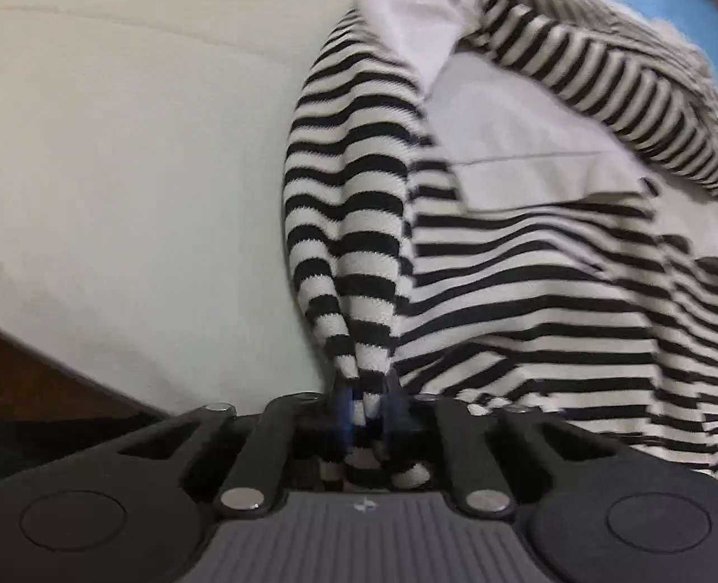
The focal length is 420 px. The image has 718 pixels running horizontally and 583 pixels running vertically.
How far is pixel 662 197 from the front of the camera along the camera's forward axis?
284 mm

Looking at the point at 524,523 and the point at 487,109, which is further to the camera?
the point at 487,109

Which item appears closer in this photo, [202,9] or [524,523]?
[524,523]

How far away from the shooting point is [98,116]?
0.204 metres

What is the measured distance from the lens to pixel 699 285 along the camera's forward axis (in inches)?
10.37

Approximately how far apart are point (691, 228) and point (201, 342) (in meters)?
0.394

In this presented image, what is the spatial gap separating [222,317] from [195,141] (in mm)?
104

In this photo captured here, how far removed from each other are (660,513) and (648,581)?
0.016m

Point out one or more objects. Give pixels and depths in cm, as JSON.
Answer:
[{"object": "cream tablecloth", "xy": [101, 128], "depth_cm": 20.3}]

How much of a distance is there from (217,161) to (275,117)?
1.81 inches

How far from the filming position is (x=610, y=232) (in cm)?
24.2

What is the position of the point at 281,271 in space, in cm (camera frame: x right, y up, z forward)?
(-3.9, 1.0, 20.6)

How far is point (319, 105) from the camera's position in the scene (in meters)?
0.195

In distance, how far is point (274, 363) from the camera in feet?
0.636

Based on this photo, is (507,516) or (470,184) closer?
(507,516)

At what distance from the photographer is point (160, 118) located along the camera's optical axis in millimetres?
213

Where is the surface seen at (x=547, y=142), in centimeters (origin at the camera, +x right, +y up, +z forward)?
(13.0, 10.2, 25.1)

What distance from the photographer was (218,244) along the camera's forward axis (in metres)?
0.203
